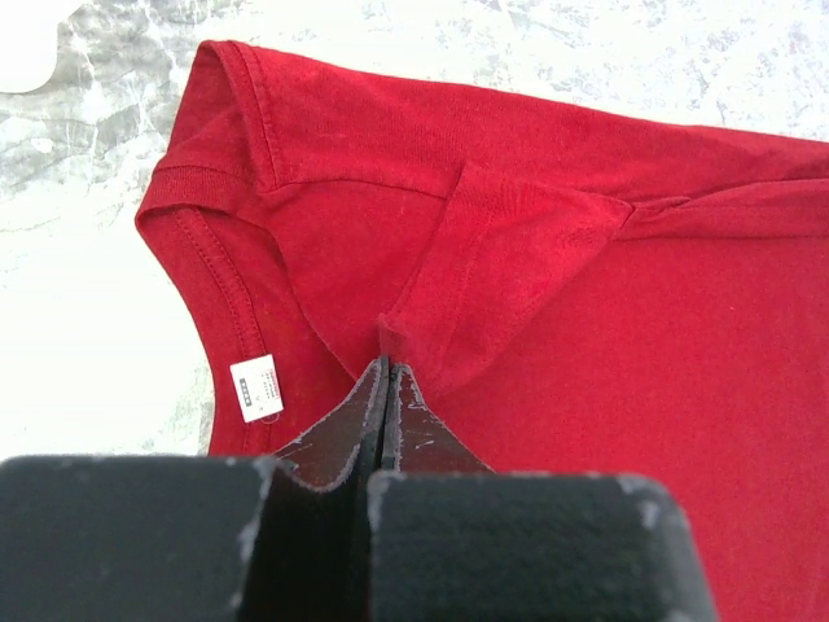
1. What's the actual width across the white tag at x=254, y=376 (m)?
0.018 m
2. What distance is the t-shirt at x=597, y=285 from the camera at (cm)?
30.4 cm
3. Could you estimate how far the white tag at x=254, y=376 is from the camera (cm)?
22.3 cm
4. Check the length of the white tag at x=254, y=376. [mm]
26 mm
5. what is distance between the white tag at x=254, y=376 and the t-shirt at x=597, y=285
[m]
0.203 m
